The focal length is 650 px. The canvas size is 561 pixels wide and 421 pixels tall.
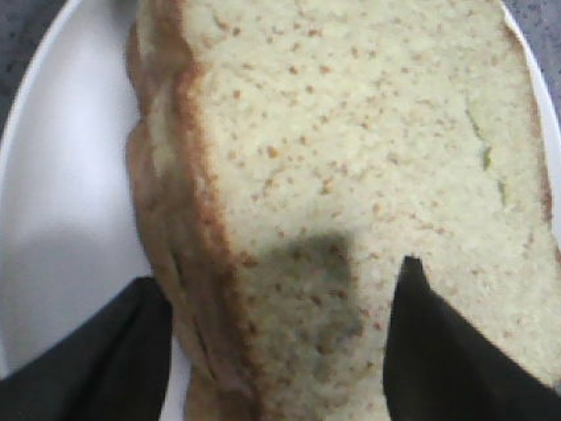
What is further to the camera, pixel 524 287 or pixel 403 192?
pixel 524 287

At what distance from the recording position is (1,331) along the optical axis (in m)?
0.121

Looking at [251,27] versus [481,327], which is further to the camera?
[481,327]

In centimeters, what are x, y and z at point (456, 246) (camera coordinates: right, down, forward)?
(4.2, 0.9, 15.6)

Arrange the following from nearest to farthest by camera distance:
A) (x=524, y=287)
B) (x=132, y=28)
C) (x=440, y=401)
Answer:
(x=440, y=401) → (x=132, y=28) → (x=524, y=287)

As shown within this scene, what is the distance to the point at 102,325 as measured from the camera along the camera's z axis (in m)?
0.099

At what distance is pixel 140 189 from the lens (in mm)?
145

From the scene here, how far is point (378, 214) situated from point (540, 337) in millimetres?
65

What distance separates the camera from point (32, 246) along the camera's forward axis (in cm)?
13.5

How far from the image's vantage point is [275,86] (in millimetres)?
130

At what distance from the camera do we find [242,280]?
128 mm

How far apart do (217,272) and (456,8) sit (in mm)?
89

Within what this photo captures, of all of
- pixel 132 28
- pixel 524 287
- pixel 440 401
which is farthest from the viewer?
pixel 524 287

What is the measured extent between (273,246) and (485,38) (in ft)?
0.267

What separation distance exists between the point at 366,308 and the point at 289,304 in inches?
0.78

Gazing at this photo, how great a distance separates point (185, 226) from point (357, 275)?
0.039m

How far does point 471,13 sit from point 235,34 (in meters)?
0.069

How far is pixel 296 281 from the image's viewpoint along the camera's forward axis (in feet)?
0.439

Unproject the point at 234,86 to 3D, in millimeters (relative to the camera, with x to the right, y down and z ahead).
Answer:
(-9, -24, 126)

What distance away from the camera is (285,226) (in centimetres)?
13.2

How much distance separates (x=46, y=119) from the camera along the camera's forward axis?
0.438 ft

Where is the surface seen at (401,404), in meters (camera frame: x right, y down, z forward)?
(0.021, 0.033, 0.111)
